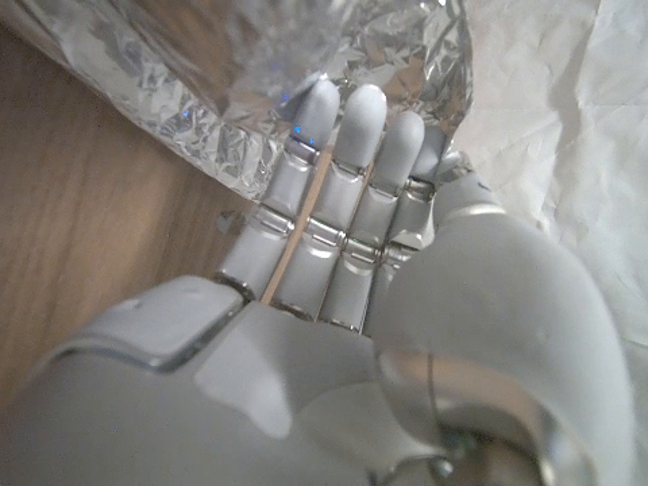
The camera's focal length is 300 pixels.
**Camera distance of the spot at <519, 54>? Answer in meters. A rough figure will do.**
About 0.40 m

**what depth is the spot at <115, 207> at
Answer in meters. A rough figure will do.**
About 0.17 m

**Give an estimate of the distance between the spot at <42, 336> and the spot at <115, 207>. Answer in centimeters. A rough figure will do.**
About 7 cm

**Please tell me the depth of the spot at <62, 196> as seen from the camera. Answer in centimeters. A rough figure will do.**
About 15 cm

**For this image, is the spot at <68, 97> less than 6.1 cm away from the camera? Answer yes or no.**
No

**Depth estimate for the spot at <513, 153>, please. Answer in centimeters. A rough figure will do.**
About 38 cm

